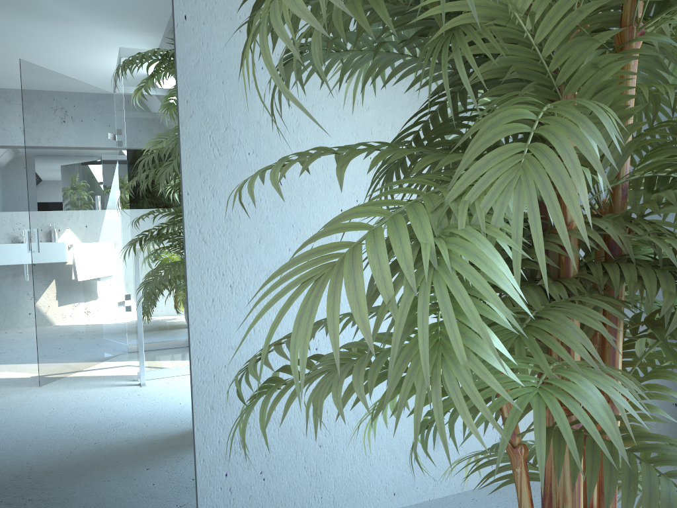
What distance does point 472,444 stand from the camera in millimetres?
2061

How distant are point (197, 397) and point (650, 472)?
4.22 feet

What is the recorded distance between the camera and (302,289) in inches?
20.4

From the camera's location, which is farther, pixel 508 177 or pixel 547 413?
pixel 547 413

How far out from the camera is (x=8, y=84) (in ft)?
4.88

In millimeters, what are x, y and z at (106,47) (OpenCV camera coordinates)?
(-624, -553, 1574)

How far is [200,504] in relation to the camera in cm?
169

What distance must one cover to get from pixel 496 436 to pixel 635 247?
52.5 inches

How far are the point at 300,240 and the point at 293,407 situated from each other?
1.67 feet

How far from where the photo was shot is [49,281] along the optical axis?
5.04 feet

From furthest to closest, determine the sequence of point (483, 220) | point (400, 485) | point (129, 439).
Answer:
point (400, 485) > point (129, 439) > point (483, 220)

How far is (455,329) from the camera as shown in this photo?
0.48m

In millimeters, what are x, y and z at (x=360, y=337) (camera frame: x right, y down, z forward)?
(71, 268, 1878)

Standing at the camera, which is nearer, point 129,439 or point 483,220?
point 483,220

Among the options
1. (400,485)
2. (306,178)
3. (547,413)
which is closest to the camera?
(547,413)

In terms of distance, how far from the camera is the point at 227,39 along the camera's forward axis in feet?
5.52

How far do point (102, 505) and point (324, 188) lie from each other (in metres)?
1.10

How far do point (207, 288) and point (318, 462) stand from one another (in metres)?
0.65

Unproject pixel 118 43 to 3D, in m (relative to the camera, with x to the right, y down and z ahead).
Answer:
(-0.59, -0.57, 1.59)

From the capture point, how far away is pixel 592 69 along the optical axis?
70cm

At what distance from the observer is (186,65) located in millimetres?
1641

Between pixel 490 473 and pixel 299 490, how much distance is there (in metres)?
0.99

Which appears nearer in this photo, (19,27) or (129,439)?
(19,27)
